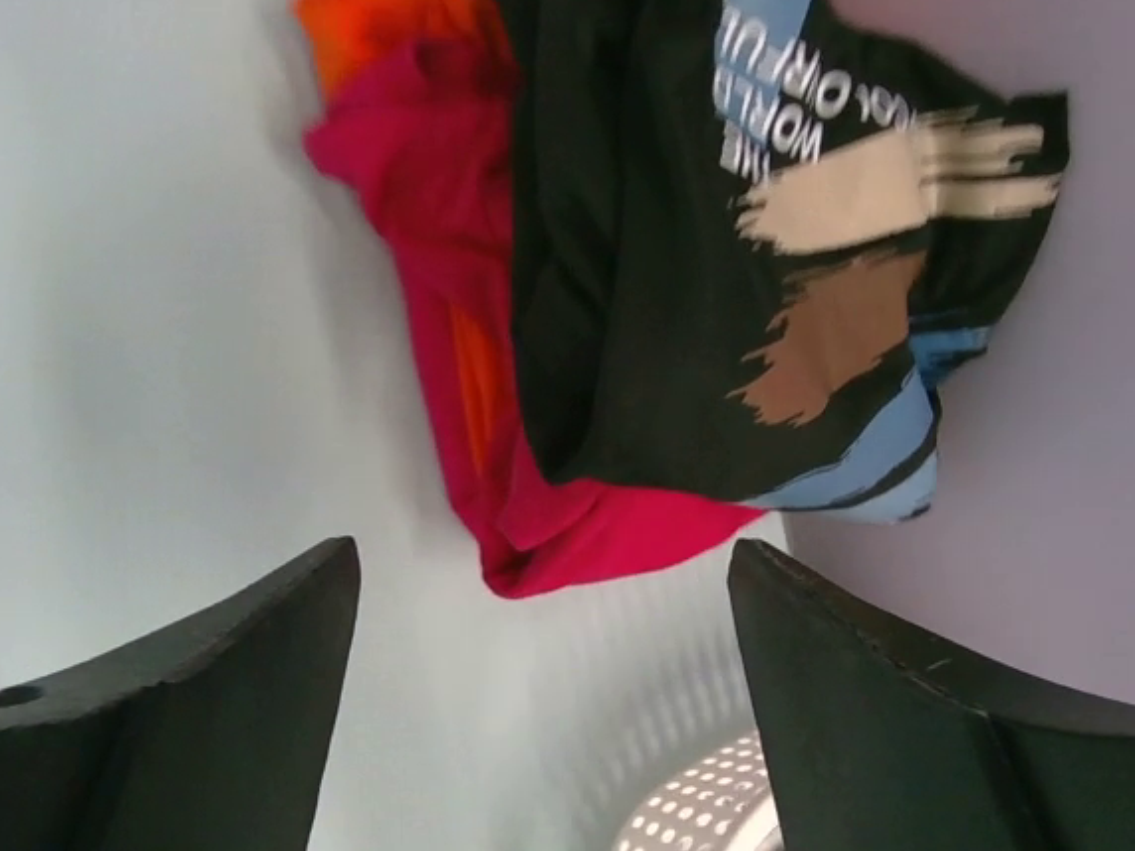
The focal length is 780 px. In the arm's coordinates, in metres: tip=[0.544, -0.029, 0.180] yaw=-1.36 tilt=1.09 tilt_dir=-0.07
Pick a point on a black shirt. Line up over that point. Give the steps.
Black shirt: pixel (659, 244)
Where the gripper would land: (339, 562)
Offset right in the image ≈ 0.055 m
Offset up in the image ≈ 0.086 m
Image right, in the arm's axes = (cos(yaw), sin(yaw)) = (cos(-1.36), sin(-1.36)) = (0.209, -0.978)
Image up, in the arm's axes = (-sin(yaw), cos(yaw)) = (0.978, 0.209)
Move = offset right × image right + offset up × image up = 0.055 × (0.209, -0.978) + 0.086 × (0.978, 0.209) = (0.096, -0.036) m
New position = tip + move = (0.544, -0.029) + (0.096, -0.036) = (0.640, -0.065) m
Distance to move = √(0.096² + (-0.036)²) = 0.103 m
Lined up to begin with (within 0.02 m)? 0.103 ≥ 0.02, so no
